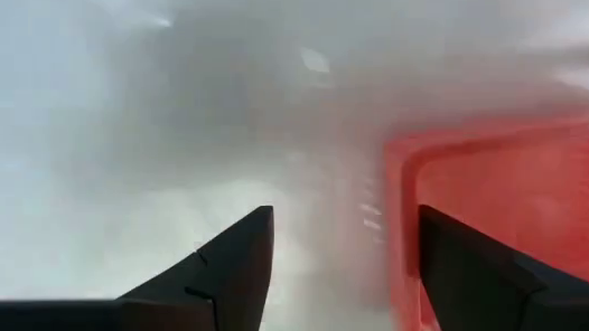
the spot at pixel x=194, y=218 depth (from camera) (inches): 6.2
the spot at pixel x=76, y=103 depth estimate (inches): 5.4
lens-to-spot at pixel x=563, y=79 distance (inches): 6.3
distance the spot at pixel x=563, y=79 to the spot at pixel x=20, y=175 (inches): 9.2
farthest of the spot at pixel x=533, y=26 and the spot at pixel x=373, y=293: spot at pixel x=373, y=293
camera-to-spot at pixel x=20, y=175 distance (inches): 5.6
